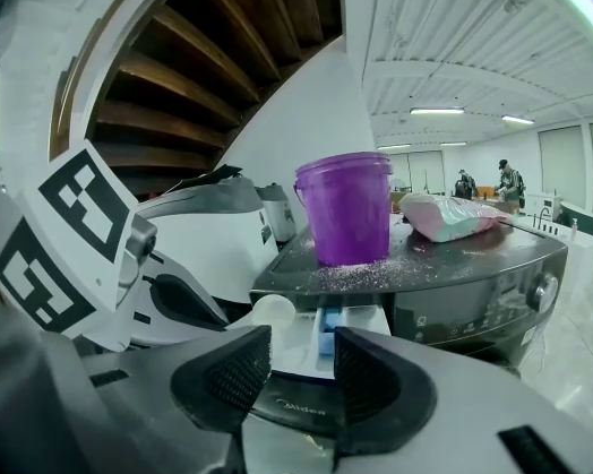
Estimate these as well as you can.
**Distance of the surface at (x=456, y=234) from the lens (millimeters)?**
Approx. 253 mm.

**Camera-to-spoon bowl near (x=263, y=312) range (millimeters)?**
Approx. 169 mm.

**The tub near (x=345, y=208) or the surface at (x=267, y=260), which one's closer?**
The tub near (x=345, y=208).

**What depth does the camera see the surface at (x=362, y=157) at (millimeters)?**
Approx. 217 mm.

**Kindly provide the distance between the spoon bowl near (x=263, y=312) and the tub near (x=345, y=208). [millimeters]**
Approx. 178 mm.

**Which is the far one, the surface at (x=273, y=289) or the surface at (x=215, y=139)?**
The surface at (x=215, y=139).

